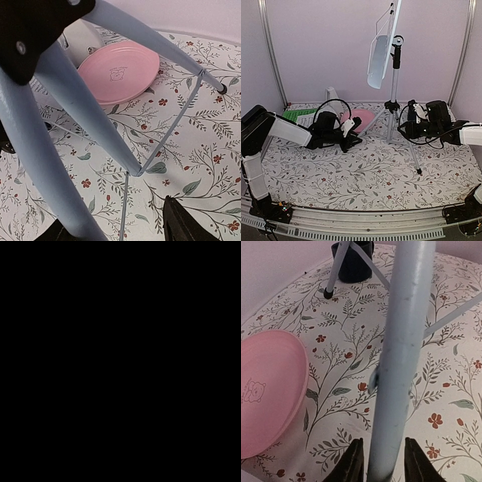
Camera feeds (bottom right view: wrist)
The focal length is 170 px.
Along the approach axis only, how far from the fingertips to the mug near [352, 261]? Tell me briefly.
Looks like 12.0 inches.

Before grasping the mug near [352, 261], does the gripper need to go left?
yes

